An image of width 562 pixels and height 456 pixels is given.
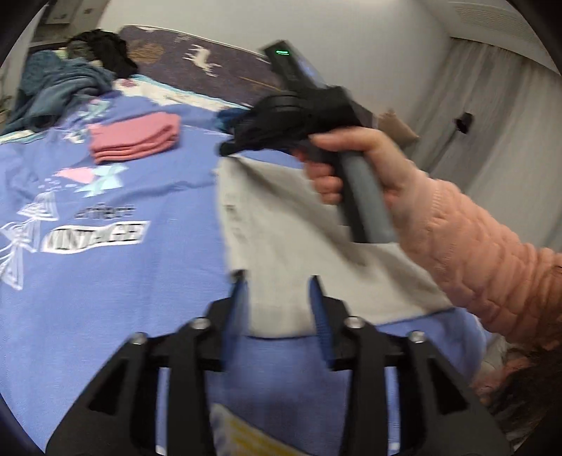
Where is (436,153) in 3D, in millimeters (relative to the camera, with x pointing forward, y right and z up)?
(1344, 1295, 609)

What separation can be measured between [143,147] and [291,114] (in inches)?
13.46

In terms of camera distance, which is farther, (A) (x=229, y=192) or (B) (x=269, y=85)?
(B) (x=269, y=85)

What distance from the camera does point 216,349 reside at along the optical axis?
6.6cm

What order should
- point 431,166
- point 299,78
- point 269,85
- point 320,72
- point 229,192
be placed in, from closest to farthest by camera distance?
point 299,78, point 229,192, point 269,85, point 320,72, point 431,166

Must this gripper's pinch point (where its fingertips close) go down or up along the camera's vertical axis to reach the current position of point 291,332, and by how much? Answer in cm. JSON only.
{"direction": "down", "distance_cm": 4.0}

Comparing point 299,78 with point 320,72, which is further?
point 320,72

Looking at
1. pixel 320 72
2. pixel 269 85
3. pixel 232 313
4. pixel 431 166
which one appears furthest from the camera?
pixel 431 166

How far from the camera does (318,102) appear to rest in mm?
150

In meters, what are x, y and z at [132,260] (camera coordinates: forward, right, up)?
(0.165, -0.134, -0.029)

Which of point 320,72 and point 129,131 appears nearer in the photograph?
point 129,131

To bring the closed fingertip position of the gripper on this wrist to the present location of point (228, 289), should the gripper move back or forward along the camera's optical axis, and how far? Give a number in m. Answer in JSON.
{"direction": "forward", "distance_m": 0.029}

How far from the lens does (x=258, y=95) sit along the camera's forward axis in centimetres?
106.9

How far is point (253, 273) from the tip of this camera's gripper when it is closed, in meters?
0.043

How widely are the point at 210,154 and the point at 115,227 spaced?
0.211 meters

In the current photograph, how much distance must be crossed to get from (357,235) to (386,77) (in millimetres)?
1904

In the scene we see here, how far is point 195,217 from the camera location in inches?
8.46

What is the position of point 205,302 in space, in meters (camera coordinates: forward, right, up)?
(0.145, -0.053, -0.055)

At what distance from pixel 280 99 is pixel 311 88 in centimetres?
2.8

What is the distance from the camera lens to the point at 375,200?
0.166 metres

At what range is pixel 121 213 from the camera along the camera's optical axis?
0.211 metres

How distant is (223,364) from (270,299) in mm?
95

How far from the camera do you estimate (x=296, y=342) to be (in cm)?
14.0

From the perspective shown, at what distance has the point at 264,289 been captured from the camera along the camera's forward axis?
0.531 feet

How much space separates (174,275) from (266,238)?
0.094 metres

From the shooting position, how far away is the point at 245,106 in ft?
3.124

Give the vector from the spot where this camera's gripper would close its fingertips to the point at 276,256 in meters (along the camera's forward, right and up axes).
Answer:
(0.067, -0.001, 0.008)
